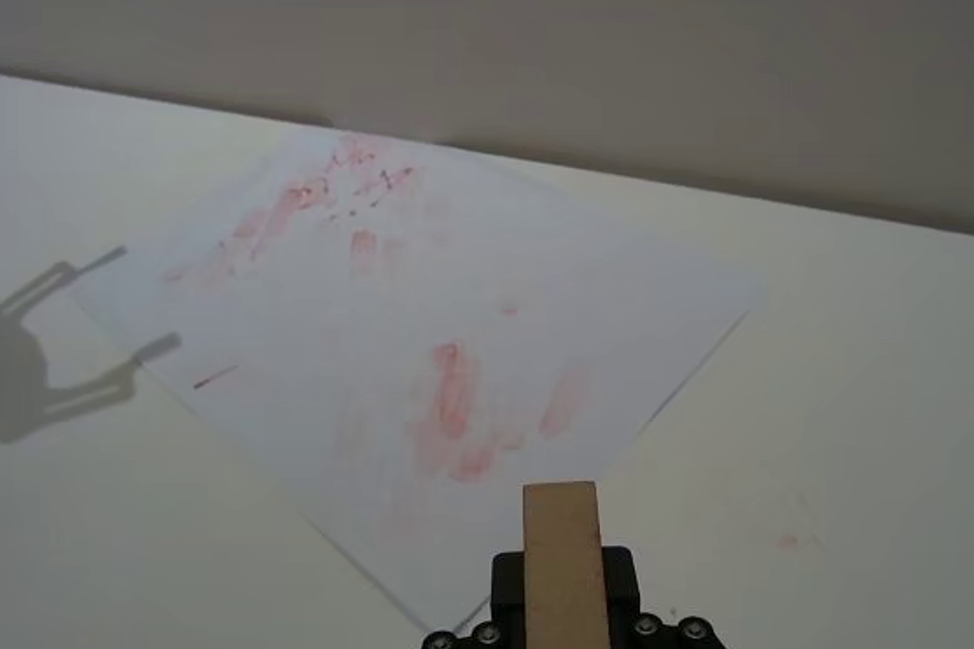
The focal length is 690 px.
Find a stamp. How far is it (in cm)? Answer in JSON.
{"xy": [565, 586], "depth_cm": 15.1}
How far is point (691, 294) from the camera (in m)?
0.31
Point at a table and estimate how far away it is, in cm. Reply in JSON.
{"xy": [810, 544], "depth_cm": 23.8}
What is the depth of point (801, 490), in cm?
25.0
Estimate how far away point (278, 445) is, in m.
0.28
